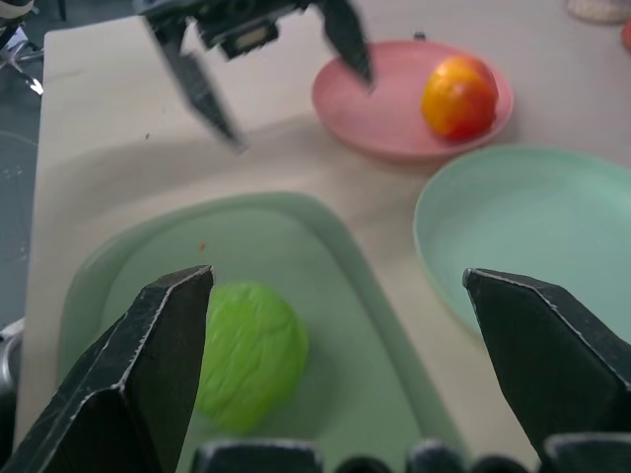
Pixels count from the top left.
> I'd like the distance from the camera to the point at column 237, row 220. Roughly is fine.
Its depth is about 30 cm.
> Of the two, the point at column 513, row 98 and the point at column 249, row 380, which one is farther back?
The point at column 513, row 98 is farther.
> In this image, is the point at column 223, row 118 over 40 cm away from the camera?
No
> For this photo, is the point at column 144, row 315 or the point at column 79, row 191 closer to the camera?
The point at column 144, row 315, I think.
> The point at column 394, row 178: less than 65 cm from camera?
Yes
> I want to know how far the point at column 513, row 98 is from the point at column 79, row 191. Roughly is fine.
It comes to 40 cm.
